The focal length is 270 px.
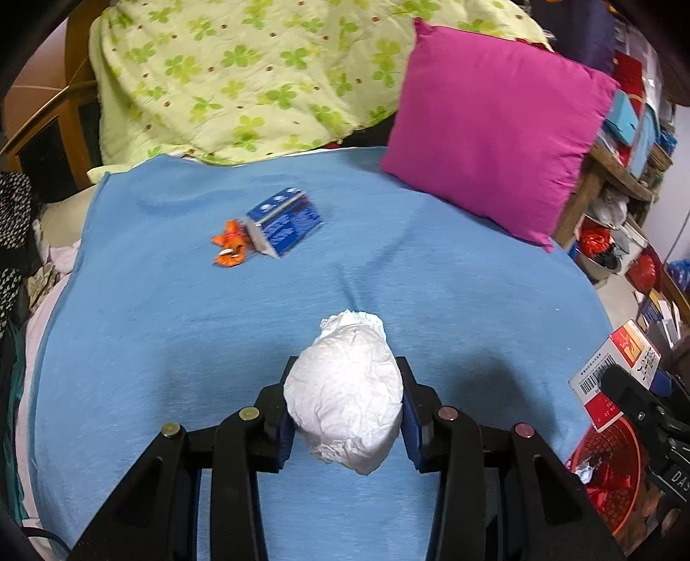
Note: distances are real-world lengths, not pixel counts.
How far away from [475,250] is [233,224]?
0.355 metres

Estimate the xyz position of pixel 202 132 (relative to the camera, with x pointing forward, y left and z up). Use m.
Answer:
(0.581, 0.413, 0.477)

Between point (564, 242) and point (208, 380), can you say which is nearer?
point (208, 380)

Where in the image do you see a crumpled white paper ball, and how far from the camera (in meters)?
[345,389], 0.083 meters

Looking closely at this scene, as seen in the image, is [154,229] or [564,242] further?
[564,242]

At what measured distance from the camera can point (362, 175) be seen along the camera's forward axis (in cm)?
52.2

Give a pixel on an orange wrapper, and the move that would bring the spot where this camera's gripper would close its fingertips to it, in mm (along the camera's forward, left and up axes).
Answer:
(231, 244), offset (191, 149, 104)

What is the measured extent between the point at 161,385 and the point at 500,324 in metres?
0.380

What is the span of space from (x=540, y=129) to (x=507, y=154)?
74mm

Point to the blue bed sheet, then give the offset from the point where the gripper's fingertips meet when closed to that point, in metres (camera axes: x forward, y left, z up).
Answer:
(173, 345), offset (0.115, 0.189, -0.019)

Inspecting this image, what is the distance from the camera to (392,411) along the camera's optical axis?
8.3cm

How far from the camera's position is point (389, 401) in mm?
84

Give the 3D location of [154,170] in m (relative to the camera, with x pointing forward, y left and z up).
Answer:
(0.435, 0.431, 0.287)

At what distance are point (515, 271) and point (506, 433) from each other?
35.0cm

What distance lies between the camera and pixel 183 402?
0.204 meters

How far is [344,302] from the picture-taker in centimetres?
28.3

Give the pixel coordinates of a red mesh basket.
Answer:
(613,475)

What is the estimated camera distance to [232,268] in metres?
0.321

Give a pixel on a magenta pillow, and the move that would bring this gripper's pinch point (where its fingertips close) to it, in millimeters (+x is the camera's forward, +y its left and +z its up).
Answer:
[496, 130], offset (164, -230, 287)

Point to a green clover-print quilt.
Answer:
(242, 78)

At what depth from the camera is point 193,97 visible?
0.544 metres

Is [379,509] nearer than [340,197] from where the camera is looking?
Yes

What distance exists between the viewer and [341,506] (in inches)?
6.19
